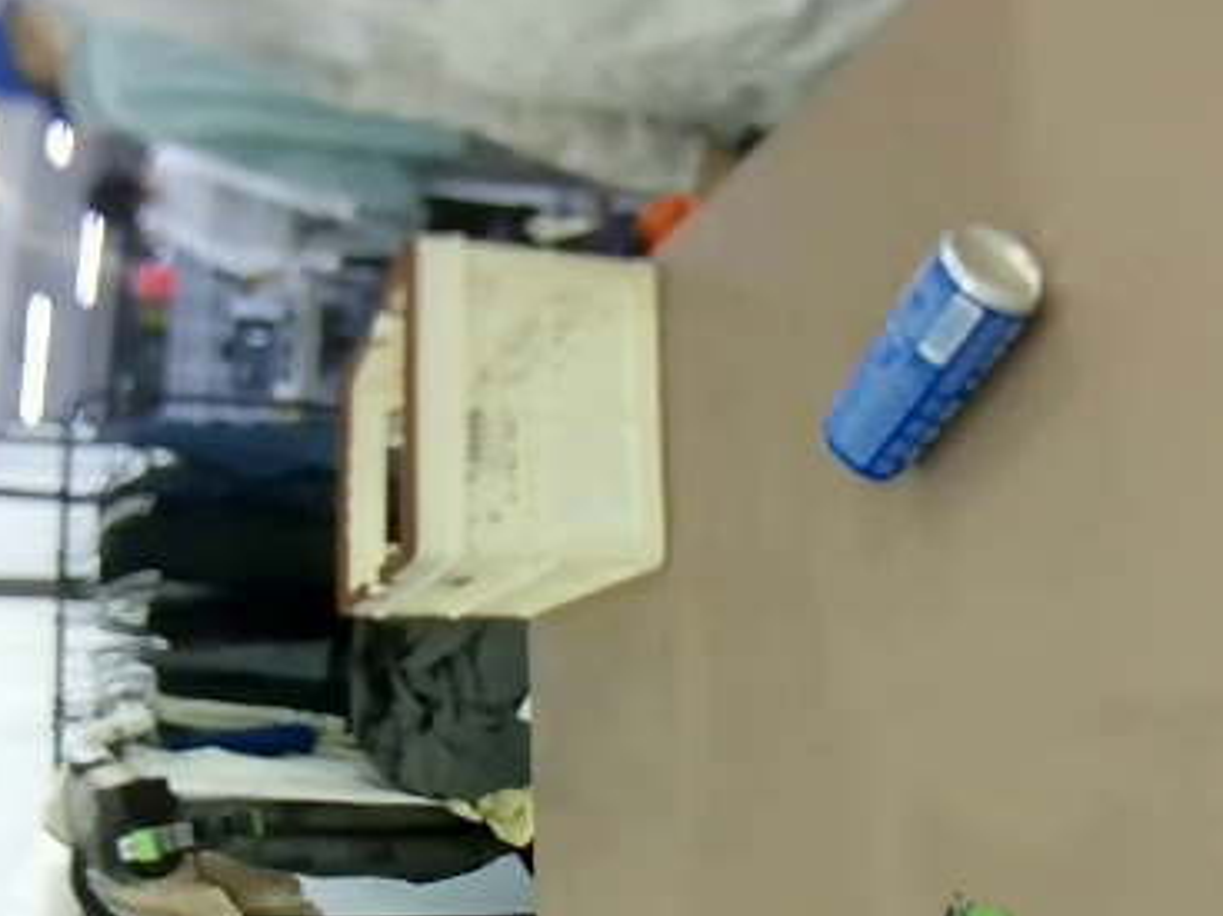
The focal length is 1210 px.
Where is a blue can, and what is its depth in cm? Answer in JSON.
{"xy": [971, 301], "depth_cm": 48.7}
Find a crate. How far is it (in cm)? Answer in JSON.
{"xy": [504, 414], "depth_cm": 88.7}
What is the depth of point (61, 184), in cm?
308.5
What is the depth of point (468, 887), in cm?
212.3
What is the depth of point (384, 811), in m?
1.887
